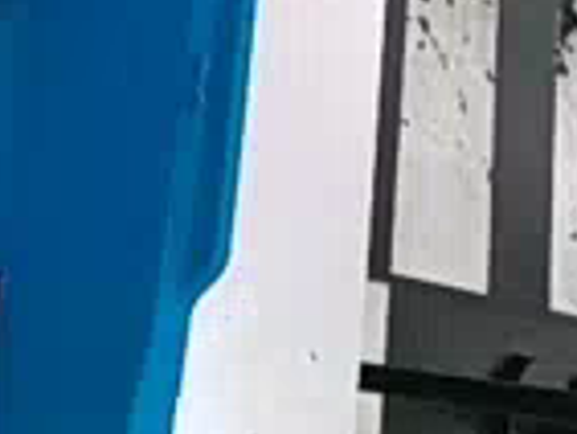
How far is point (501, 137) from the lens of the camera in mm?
2096

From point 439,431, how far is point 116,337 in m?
1.768

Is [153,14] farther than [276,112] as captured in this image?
No

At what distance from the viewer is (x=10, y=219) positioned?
231 millimetres

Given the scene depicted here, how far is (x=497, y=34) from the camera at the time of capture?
82.61 inches

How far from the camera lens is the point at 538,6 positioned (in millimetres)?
2251

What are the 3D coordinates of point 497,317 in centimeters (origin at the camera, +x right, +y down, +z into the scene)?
(42.5, 20.5, 206.7)

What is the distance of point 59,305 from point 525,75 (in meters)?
2.089

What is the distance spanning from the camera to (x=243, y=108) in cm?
22.8

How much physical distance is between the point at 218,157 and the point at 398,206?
159.1 centimetres

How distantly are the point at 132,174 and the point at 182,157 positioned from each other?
0.014 m

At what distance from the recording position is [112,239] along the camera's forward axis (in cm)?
21.9

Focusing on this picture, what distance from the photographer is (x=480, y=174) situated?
2.030 m

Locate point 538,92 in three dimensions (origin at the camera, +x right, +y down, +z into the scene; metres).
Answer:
(0.568, -0.301, 2.238)

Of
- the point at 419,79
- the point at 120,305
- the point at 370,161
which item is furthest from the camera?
the point at 419,79

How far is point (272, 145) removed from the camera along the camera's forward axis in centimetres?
33.2

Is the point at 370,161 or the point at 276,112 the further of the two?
the point at 370,161

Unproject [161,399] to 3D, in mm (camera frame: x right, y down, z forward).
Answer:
(-31, 43, 214)

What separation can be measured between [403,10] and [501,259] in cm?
60.7

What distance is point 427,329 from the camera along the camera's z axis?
1.868 metres

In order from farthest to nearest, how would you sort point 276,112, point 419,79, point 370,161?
point 419,79 → point 370,161 → point 276,112

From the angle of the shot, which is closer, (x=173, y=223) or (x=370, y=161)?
(x=173, y=223)

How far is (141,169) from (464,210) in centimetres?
180.1
